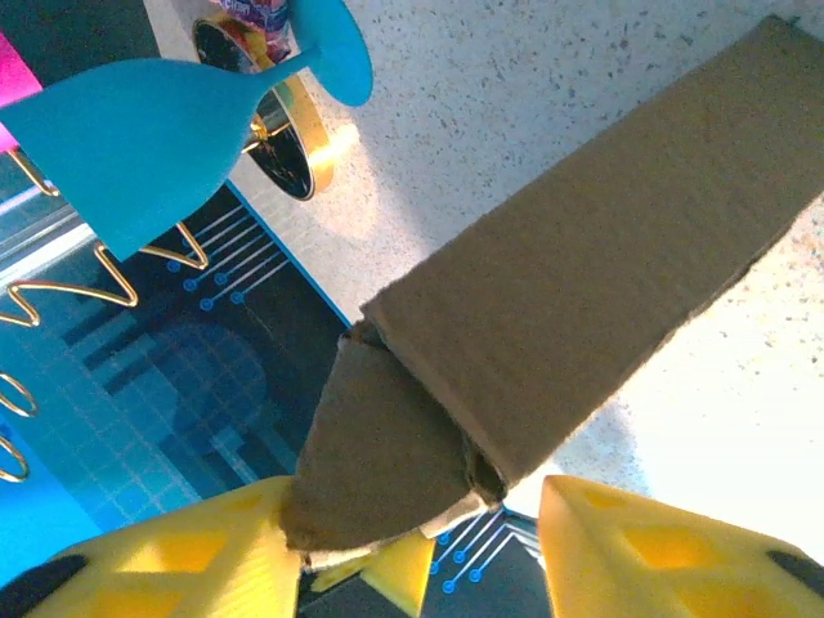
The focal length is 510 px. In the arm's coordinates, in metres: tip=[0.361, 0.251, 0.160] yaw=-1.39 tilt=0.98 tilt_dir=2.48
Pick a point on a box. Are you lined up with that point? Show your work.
Box: pixel (605, 258)
Going straight down, the gripper lands at: (805, 130)
Offset right in the image ≈ -0.007 m
Offset up in the image ≈ 0.020 m (measured in the arm's xy plane; from this camera angle, the point appears below the landing spot)
Image right, in the arm's axes = (cos(yaw), sin(yaw)) = (cos(-1.39), sin(-1.39)) = (0.180, -0.984)
Image up, in the arm's axes = (-sin(yaw), cos(yaw)) = (0.984, 0.180)
Move = offset right · image right + offset up · image up = -0.007 · (0.180, -0.984) + 0.020 · (0.984, 0.180) = (0.018, 0.010) m
New position = tip + move = (0.361, 0.251) + (0.018, 0.010) = (0.379, 0.261) m
Distance to move = √(0.018² + 0.010²) = 0.021 m
Lined up (within 0.02 m)? 0.021 ≥ 0.02, so no
